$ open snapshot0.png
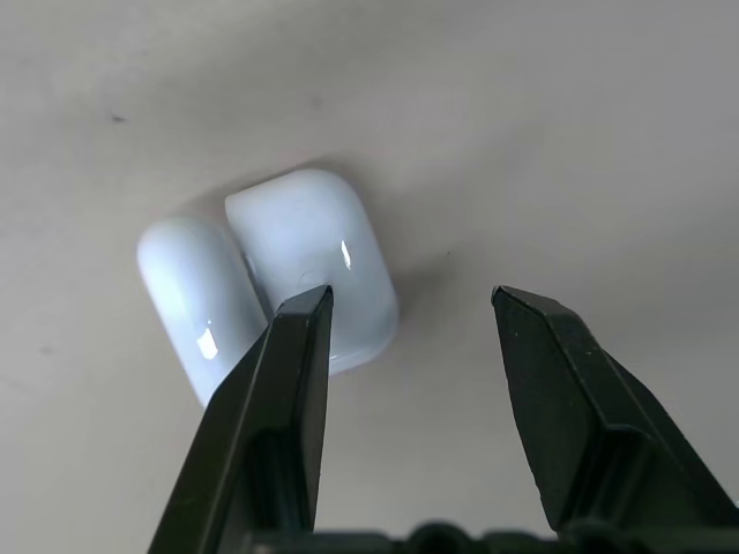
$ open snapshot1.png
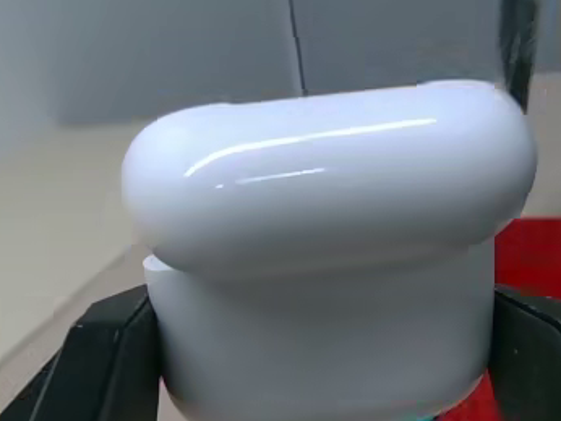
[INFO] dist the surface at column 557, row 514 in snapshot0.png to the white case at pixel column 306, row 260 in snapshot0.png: 72mm
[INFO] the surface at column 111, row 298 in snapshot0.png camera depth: 113mm
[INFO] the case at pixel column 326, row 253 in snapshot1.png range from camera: 75mm
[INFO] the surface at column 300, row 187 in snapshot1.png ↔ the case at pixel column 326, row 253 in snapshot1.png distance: 9mm
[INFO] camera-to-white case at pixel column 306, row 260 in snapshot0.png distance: 109mm
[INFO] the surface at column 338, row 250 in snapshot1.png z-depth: 75mm
